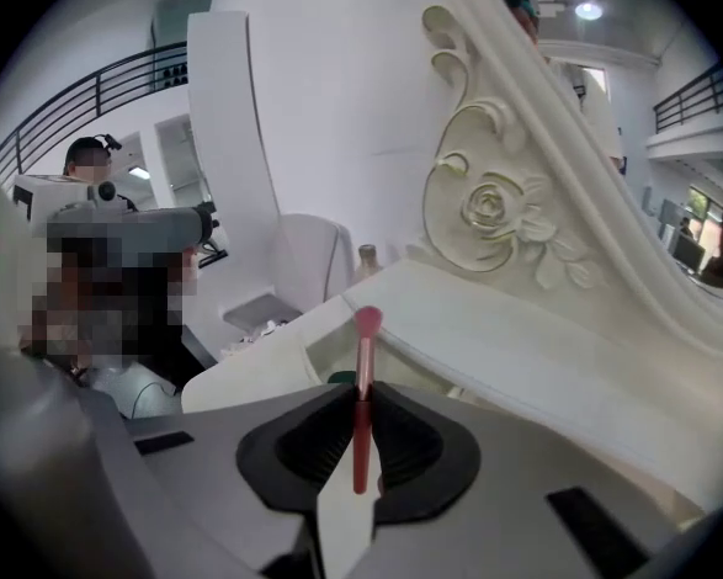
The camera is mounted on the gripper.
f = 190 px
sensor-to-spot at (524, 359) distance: 4.7 inches
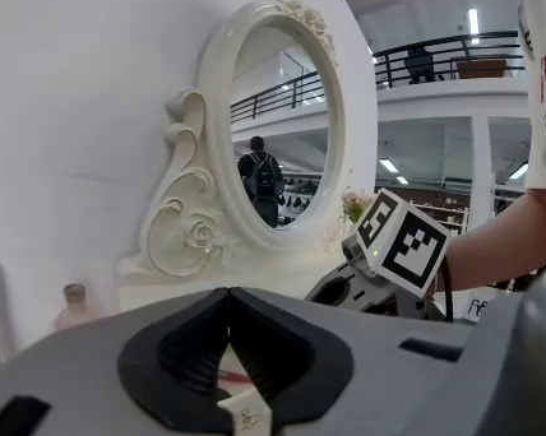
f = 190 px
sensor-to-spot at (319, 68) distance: 21.5 inches
